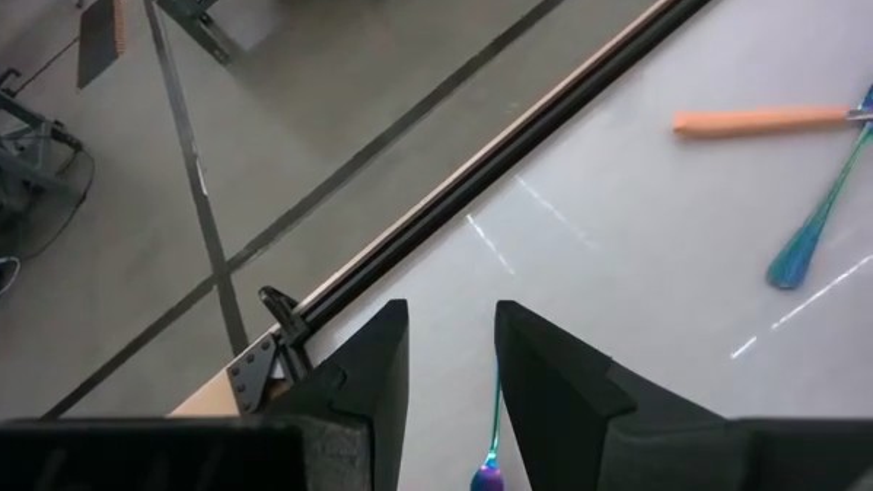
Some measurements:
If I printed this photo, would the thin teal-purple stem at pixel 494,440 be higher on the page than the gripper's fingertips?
no
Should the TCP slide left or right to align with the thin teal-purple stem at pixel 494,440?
right
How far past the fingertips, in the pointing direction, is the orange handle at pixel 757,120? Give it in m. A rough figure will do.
around 0.28 meters
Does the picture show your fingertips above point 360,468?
yes
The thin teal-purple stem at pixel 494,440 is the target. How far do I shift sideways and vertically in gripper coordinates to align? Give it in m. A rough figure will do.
0.05 meters right; 0.20 meters down
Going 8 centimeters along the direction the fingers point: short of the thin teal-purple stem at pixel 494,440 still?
yes
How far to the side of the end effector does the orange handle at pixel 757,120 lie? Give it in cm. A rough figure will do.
26 centimeters right
